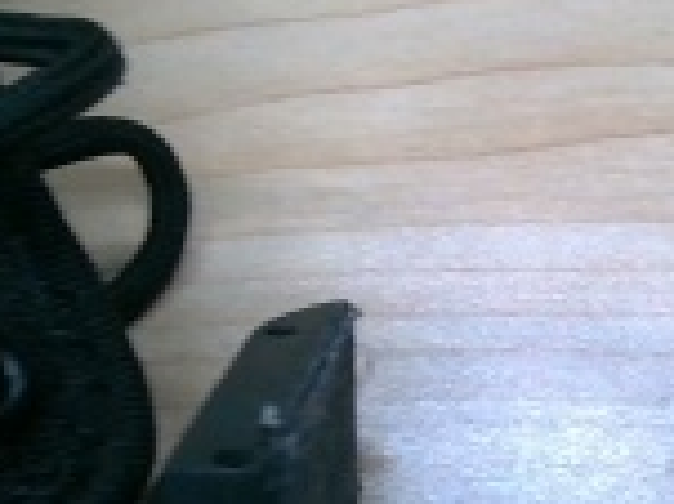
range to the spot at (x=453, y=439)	11.6 centimeters
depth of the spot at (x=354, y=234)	13.5 centimeters
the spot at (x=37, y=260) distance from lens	10.4 centimeters
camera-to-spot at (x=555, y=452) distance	11.4 centimeters
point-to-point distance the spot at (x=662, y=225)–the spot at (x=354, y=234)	4.2 centimeters
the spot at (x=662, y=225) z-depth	13.0 centimeters
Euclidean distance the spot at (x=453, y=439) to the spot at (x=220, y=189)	5.0 centimeters
